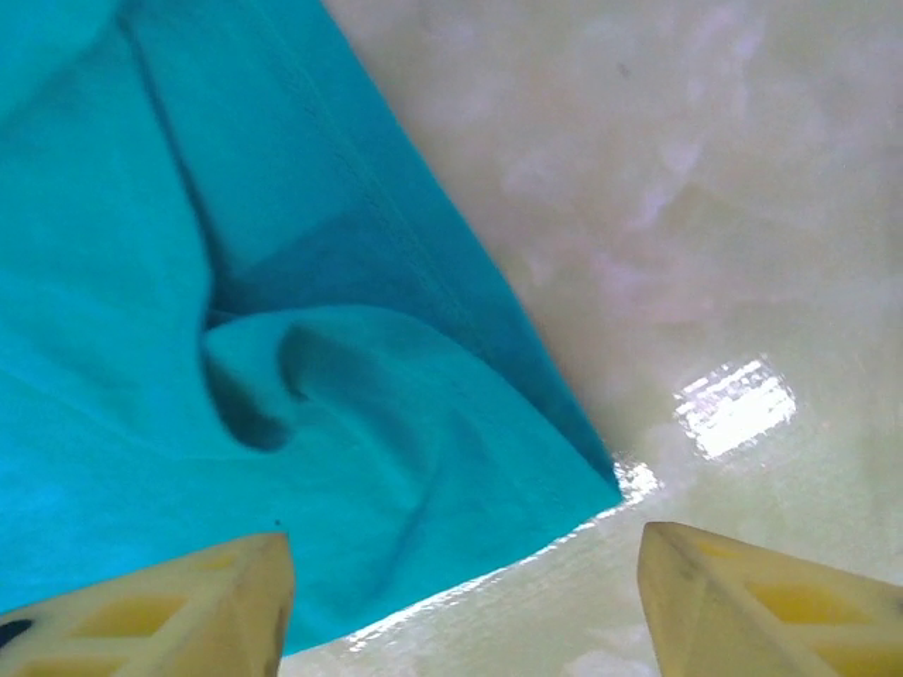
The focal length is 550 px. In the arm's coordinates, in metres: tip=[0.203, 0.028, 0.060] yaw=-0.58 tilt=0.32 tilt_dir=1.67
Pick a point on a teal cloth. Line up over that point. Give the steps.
Teal cloth: at (261, 334)
Going straight down, the gripper lands at: (499, 457)
Gap right in the picture: about -0.054 m
Gap up in the picture: about 0.031 m
Picture right, in the arm's axes = (cos(yaw), sin(yaw)) = (cos(-0.58), sin(-0.58)) = (0.836, -0.548)
Picture up, in the arm's axes = (-sin(yaw), cos(yaw)) = (0.548, 0.836)
Move = gap right * picture right + gap up * picture up = -0.054 * (0.836, -0.548) + 0.031 * (0.548, 0.836) = (-0.028, 0.056) m
New position = tip + move = (0.203, 0.028) + (-0.028, 0.056) = (0.175, 0.084) m
Distance to move = sqrt((-0.028)^2 + 0.056^2) = 0.063 m
Lined up already (within 0.02 m)? 0.063 >= 0.02, so no
